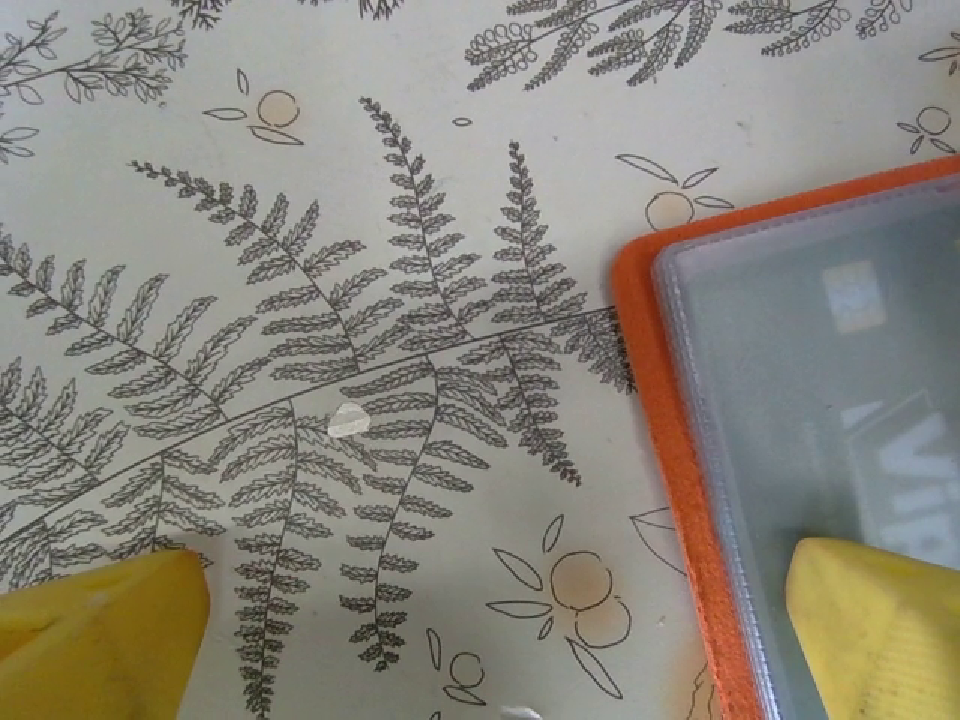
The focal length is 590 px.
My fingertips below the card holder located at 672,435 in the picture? yes
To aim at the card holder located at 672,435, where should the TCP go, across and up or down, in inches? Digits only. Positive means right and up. (1.2, 0.7)
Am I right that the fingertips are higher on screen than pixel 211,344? no
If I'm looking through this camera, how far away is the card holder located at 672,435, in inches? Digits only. 3.9
